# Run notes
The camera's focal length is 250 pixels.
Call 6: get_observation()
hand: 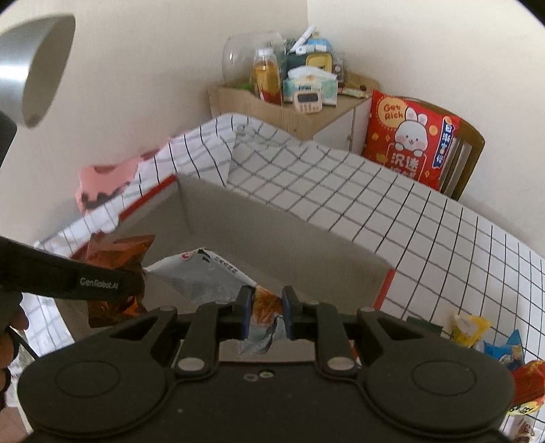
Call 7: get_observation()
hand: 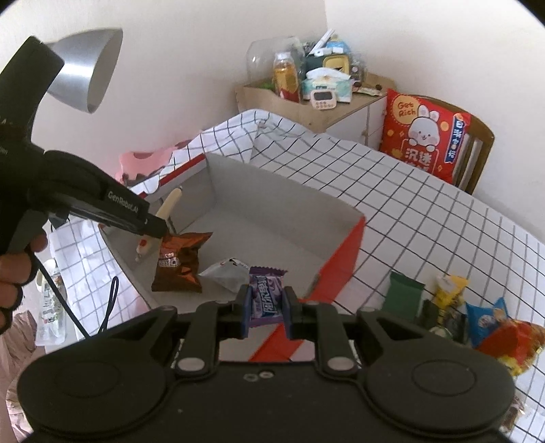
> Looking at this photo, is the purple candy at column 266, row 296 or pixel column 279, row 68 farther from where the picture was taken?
Pixel column 279, row 68.
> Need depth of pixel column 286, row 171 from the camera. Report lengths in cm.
51.6 centimetres.
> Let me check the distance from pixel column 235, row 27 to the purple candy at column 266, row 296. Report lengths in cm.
84.0 centimetres.
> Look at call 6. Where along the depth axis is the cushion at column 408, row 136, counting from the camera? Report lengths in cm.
75.9 centimetres.
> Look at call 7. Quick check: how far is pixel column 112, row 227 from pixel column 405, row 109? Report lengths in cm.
99.3 centimetres.
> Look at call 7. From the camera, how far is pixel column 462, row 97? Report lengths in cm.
66.3 centimetres.
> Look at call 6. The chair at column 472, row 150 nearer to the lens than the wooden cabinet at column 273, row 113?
No.
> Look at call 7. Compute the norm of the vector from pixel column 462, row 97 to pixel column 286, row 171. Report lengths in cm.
84.0 centimetres.
